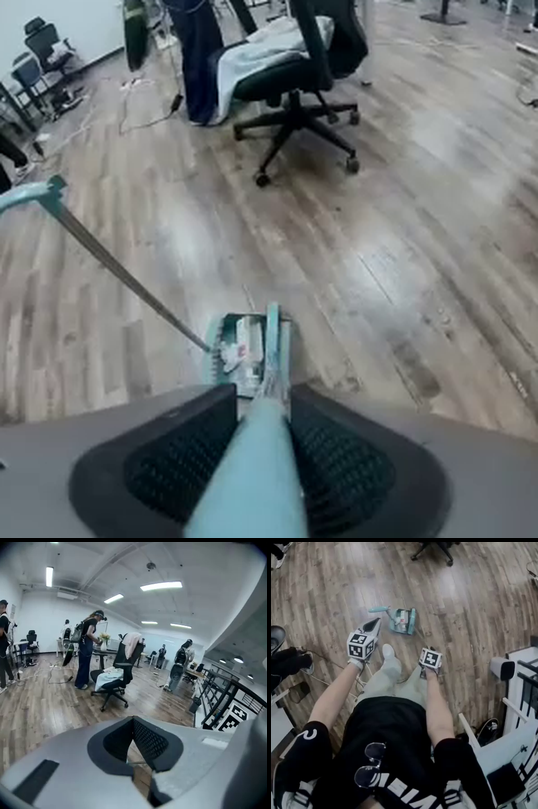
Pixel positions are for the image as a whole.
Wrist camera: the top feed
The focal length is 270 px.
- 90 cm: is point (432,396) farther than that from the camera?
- No
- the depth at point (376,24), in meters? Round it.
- It's roughly 2.06 m from the lens.
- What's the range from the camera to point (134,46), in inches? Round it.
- Roughly 41 in from the viewpoint.
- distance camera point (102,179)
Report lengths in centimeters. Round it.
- Somewhere near 147 cm.
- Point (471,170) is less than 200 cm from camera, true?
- Yes
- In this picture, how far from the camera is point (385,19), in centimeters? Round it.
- The depth is 215 cm.
